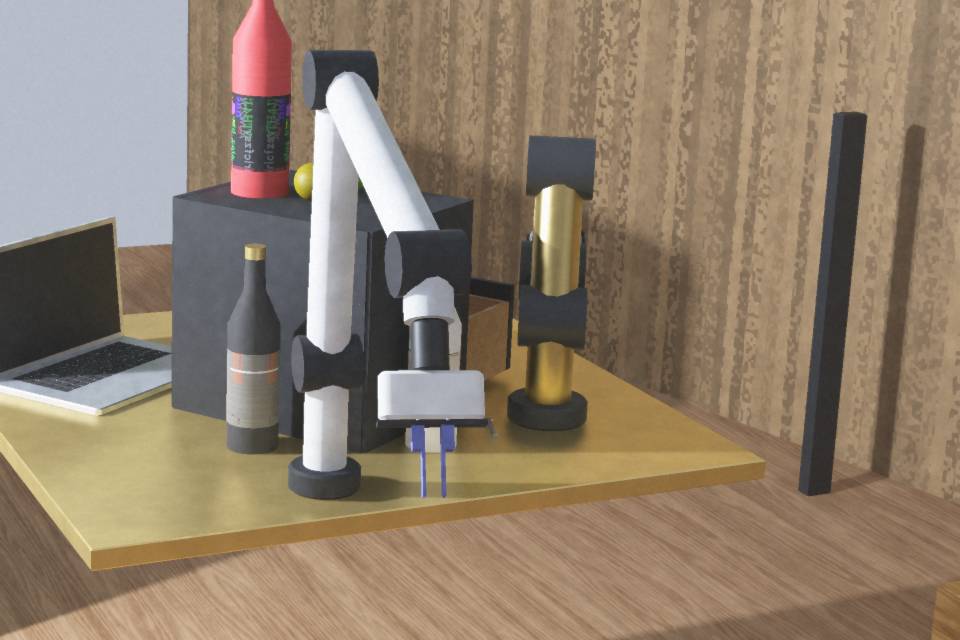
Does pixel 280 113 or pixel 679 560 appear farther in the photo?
pixel 679 560

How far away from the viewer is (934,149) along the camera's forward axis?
17.261ft

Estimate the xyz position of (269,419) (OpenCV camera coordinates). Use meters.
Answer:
(-0.305, 0.144, 2.913)

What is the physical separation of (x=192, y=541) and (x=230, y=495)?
0.157m

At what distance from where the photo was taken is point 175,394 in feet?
10.154

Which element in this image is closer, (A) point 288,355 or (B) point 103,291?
(A) point 288,355

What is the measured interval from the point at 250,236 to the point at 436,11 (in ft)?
12.935

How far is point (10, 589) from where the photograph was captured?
453.9 cm

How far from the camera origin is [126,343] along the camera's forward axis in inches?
133.25

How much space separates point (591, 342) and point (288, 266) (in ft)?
11.594

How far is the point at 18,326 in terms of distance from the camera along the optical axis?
3197mm

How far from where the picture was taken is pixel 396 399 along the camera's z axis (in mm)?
2287

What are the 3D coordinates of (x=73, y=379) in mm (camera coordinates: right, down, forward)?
(-642, 94, 3180)

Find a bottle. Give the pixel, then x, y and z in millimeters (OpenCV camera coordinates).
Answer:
[253,363], at (-324, 62, 2879)

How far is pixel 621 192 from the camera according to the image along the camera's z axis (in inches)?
244.34

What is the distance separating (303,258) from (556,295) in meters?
0.400

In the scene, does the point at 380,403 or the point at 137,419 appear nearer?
the point at 380,403

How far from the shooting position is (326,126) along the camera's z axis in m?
2.612
